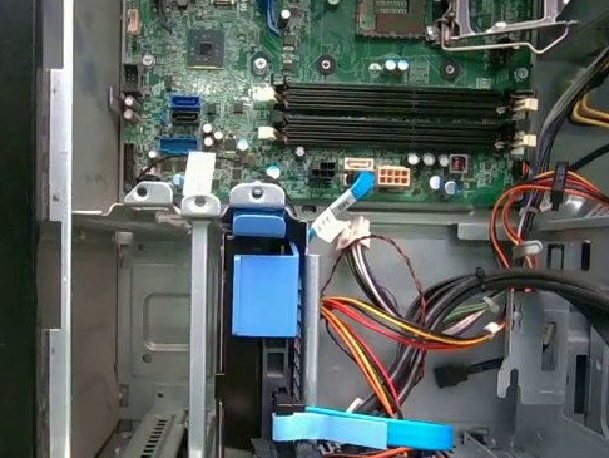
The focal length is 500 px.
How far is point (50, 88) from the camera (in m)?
0.142
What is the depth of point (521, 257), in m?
0.281
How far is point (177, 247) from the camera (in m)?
0.309
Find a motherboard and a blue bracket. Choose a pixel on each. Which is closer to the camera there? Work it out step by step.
Motherboard: at (310, 73), depth ≈ 29.2 cm
Blue bracket: at (312, 424), depth ≈ 15.7 cm
Comparison: 15.7 < 29.2
Closer to the camera: blue bracket
